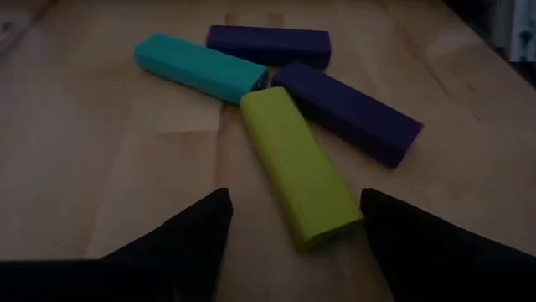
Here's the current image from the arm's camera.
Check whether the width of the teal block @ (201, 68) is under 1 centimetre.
no
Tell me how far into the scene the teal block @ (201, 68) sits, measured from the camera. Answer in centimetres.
Depth: 14.2 centimetres.
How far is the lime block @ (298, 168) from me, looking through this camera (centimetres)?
Approximately 10.4 centimetres.
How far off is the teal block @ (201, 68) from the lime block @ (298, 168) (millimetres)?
About 79 millimetres.
